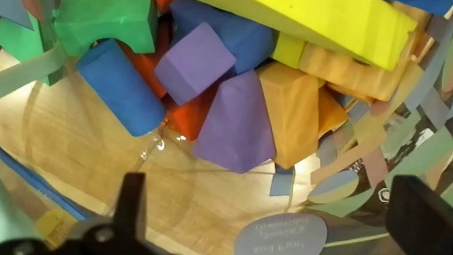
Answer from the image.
[request] is the purple block @ (199,59) thinner than 2 centimeters across
Return a boolean.
[reply] False
[request] Range to the purple block @ (199,59), in cm?
[reply] About 31.0 centimeters
